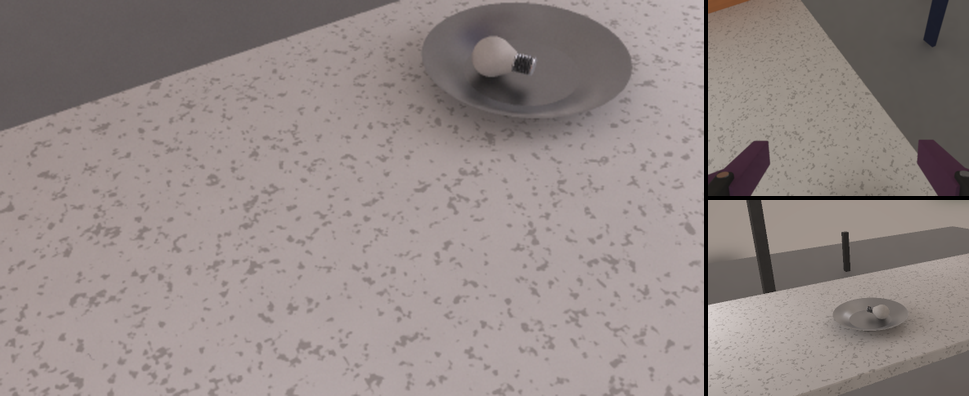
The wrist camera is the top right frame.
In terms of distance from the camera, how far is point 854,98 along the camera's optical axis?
1.831 ft

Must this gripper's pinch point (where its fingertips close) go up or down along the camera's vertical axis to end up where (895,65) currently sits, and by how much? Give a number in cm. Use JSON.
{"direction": "up", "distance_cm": 27.9}

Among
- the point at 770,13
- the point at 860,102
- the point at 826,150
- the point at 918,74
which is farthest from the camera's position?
the point at 918,74

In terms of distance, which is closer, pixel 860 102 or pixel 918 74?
pixel 860 102

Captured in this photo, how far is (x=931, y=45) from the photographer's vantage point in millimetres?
1832

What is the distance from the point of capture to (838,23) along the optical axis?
2.17m

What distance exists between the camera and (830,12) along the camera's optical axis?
7.543 ft

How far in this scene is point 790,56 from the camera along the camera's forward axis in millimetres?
675

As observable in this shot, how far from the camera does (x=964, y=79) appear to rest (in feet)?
5.27

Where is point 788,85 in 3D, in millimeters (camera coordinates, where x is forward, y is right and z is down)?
(605, -132, -33)

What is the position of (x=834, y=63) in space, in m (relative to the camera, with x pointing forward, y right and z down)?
(0.640, -0.010, -0.096)

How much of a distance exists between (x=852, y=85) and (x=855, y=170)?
21.9cm

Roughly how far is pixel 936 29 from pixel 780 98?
151.3 centimetres

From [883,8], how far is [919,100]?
1.14 meters

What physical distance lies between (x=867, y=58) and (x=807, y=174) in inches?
58.41

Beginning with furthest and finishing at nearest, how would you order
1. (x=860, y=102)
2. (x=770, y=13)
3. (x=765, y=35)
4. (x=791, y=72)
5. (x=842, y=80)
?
1. (x=770, y=13)
2. (x=765, y=35)
3. (x=791, y=72)
4. (x=842, y=80)
5. (x=860, y=102)

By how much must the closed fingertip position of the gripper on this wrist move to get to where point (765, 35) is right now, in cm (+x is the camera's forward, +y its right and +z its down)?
(61.4, -24.1, -23.5)

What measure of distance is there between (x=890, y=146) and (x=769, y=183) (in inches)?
9.78

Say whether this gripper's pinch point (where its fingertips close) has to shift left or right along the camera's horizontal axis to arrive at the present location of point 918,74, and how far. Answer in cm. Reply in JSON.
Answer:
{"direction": "right", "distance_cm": 57.7}

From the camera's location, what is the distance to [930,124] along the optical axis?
4.665ft

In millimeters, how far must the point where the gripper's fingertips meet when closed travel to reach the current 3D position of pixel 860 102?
413

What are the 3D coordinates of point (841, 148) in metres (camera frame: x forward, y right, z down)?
(0.480, 0.006, 0.104)

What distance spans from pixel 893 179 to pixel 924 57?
1534 mm

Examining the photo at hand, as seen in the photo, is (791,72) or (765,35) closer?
(791,72)

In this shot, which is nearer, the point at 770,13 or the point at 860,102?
the point at 860,102

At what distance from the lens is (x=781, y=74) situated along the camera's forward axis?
0.63 metres

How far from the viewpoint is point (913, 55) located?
180.5cm
